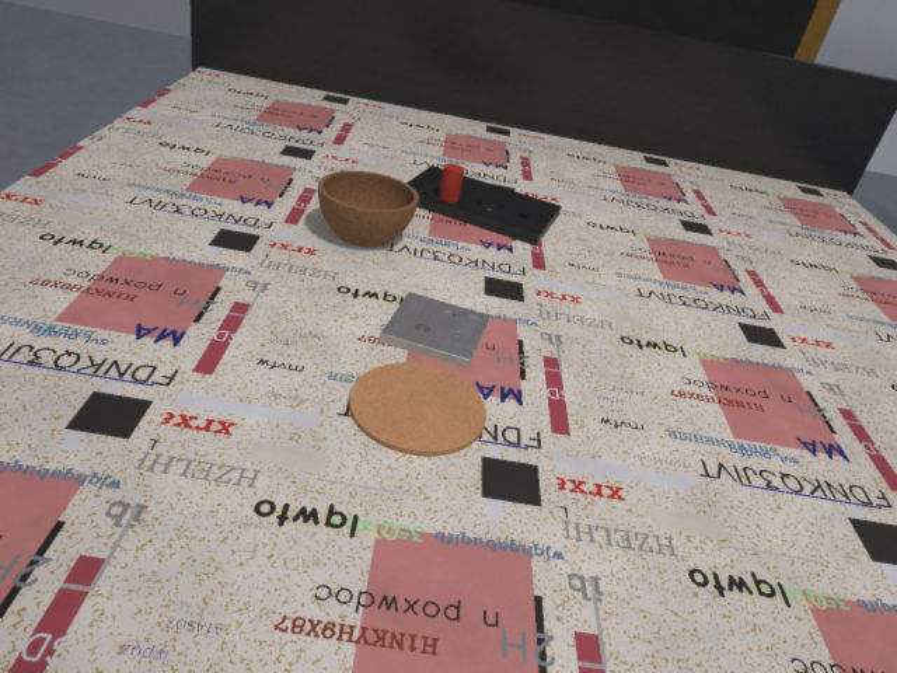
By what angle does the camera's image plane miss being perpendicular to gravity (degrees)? 57
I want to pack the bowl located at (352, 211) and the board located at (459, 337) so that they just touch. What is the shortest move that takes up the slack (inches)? 3.1
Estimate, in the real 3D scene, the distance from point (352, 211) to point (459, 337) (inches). 6.2
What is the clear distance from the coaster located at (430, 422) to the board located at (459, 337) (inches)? 0.6
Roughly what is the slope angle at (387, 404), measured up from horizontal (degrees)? 0
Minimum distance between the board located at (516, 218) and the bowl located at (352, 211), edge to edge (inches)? 2.2
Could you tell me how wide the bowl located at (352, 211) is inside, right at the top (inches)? 3.3
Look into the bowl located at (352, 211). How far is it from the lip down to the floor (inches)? 1.7
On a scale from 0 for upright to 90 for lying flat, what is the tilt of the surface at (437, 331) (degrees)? 90
